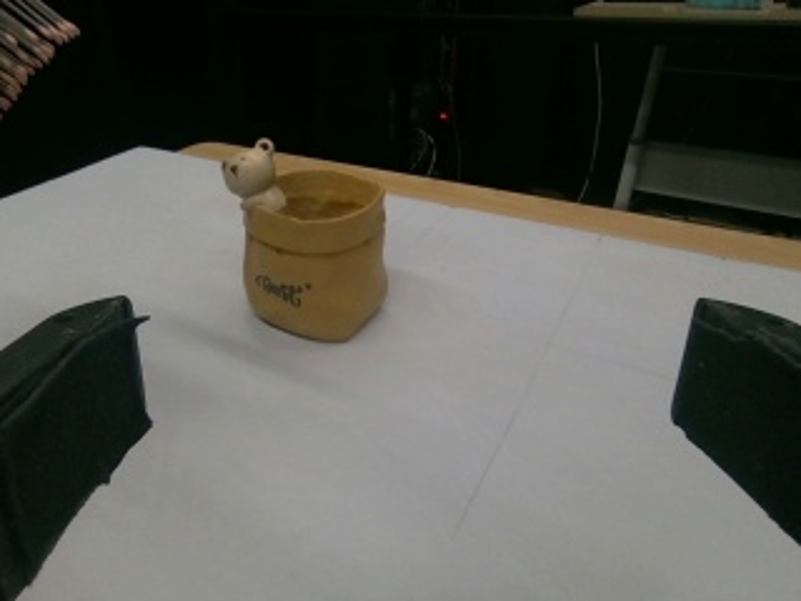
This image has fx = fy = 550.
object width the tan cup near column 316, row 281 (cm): 7
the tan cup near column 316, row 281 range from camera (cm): 29
